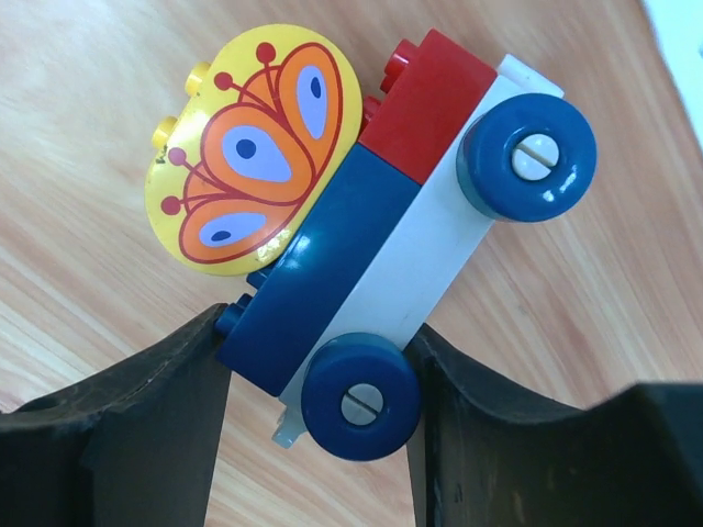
The surface at [391, 346] is at a depth of 0.111 m.
From the look of it, the surface at [437, 243] is 0.112 m from the camera.
A straight line from the surface at [523, 305] to the surface at [84, 236] would be 0.163 m long.
The surface at [437, 243] lies at a distance from the surface at [95, 215] of about 0.112 m.
Looking through the camera, the surface at [523, 305] is about 0.188 m away.
A straight line from the surface at [391, 346] to the surface at [159, 283] would be 0.094 m long.
The depth at the surface at [159, 283] is 0.164 m.
